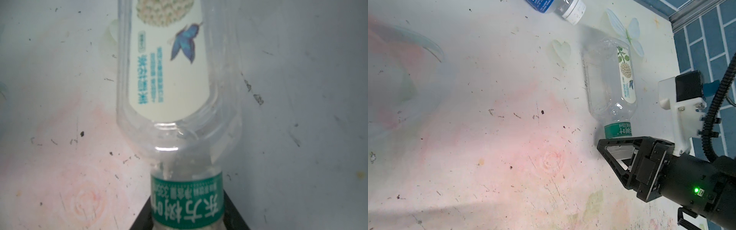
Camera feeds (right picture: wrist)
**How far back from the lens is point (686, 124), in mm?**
232

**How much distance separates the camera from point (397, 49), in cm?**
21.6

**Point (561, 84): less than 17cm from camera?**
no

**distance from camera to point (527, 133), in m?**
0.260

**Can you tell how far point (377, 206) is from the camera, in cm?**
17.0

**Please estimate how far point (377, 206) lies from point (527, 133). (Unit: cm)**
15.1

